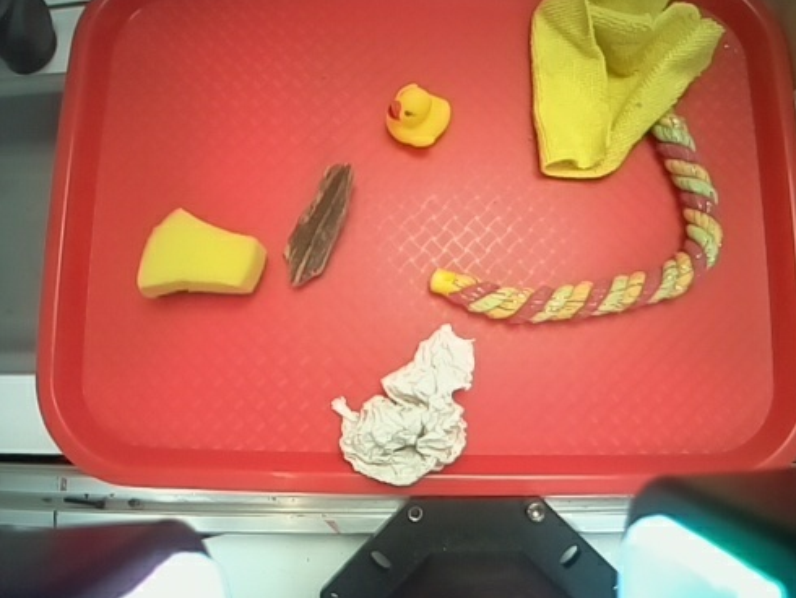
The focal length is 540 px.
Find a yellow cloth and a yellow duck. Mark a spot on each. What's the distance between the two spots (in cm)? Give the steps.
Yellow cloth: pixel (609, 56), depth ≈ 28.4 cm
Yellow duck: pixel (418, 114), depth ≈ 27.1 cm
Gap in the image plane ≈ 11.1 cm
Depth gap = 28.4 − 27.1 = 1.3 cm
Total distance = √(gap in the image plane² + depth gap²) = √(11.1² + 1.3²) = 11.2 cm
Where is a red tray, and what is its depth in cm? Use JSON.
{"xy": [228, 39], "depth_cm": 29.1}
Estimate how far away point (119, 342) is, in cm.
27.4
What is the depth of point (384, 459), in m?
0.259
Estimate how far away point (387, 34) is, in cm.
29.6
